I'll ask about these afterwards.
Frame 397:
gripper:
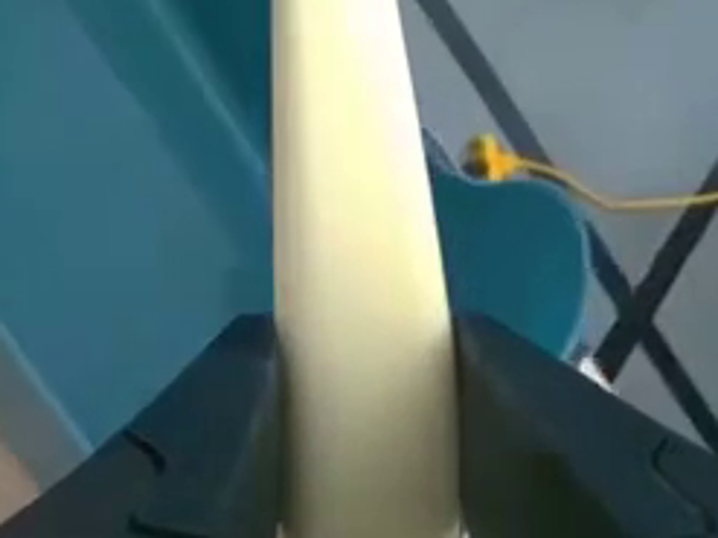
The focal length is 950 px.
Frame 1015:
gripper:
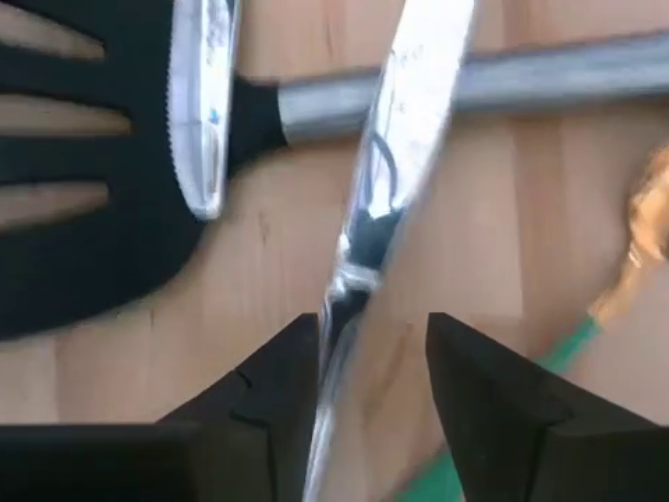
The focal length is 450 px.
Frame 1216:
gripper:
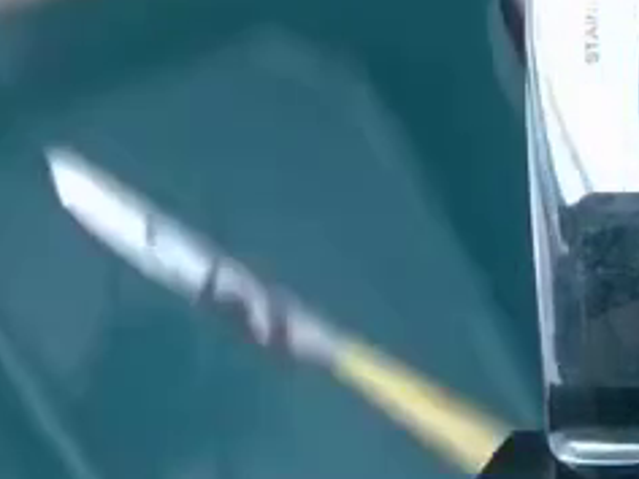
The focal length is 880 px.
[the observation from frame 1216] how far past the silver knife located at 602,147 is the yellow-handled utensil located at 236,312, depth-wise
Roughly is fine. 23 cm
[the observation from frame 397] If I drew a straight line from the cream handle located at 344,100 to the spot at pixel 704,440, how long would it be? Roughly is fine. 210 cm
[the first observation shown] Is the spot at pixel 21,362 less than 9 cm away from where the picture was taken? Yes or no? No
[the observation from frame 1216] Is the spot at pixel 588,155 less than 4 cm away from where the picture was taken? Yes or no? No
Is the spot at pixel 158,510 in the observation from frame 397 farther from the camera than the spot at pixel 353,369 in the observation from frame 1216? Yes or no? No
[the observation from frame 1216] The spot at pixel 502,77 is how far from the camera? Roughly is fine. 26 cm
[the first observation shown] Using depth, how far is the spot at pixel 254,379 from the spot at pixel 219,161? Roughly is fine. 30 cm
